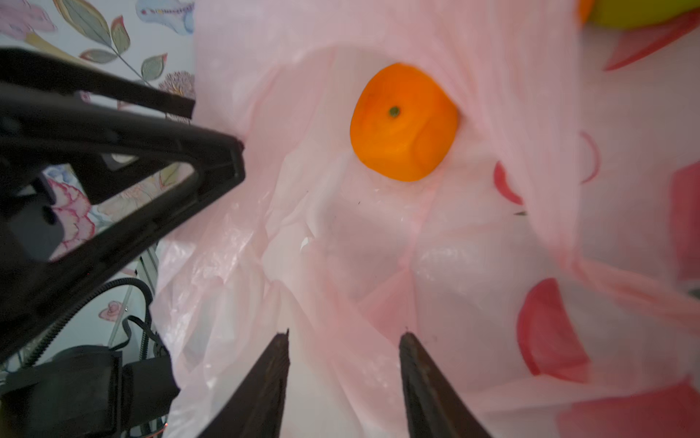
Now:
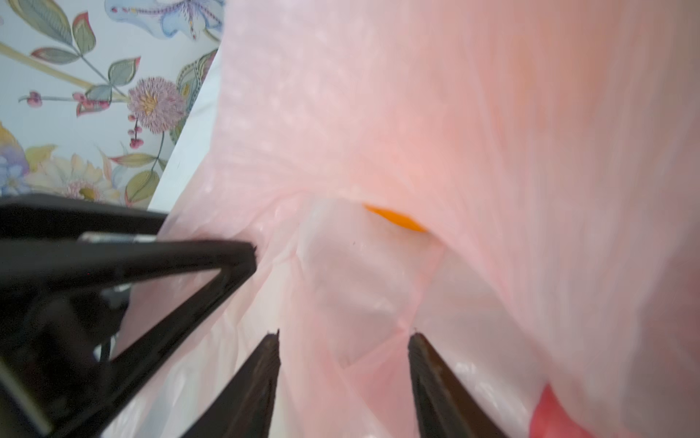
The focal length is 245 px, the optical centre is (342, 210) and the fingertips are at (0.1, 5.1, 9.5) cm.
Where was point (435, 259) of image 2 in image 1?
[428, 202]
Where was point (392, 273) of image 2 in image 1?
[393, 221]
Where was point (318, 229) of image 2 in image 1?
[327, 198]
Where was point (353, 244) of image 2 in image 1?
[358, 204]
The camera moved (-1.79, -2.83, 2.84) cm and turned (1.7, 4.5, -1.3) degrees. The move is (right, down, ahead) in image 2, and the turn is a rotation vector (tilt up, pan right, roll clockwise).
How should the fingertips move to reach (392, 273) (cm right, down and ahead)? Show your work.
In image 1: (393, 221)
Lens distortion: small
Without the rotation = (393, 221) rotated by (-1.7, -4.5, 1.3) degrees = (373, 229)
Shift in y = 229 - 273 = -44 px
Pixels from centre = 229 - 210 = 19 px
Depth = (focal length * move down - pixels from centre * move ahead) / shift = (245 * (-2.83) - 19 * 2.84) / (-44) = (-693.35 - 53.96) / (-44) = -747.31 / (-44) = 17.0 cm
Right of the camera: about 3.5 cm
Down from the camera: about 4.1 cm
Offset = (right, down, depth) - fingertips = (3.5, 4.1, 17.0) - (0.1, 5.1, 9.5) = (3.4, -1.0, 7.5) cm
If I closed now, would that point be between the fingertips? no
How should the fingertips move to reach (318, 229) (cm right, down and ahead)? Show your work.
In image 1: (327, 198)
Lens distortion: small, but non-square pixels can throw off triangulation
Depth: about 21.4 cm
Right of the camera = (x - centre x) * depth / focal length = (318 - 342) * 21.4 / 245 = -2.1 cm
Down from the camera = (y - centre y) * depth / focal length = (229 - 210) * 21.4 / 245 = 1.7 cm
Offset = (right, down, depth) - fingertips = (-2.1, 1.7, 21.4) - (0.1, 5.1, 9.5) = (-2.2, -3.4, 11.9) cm
If I closed now, would that point be between the fingertips? no
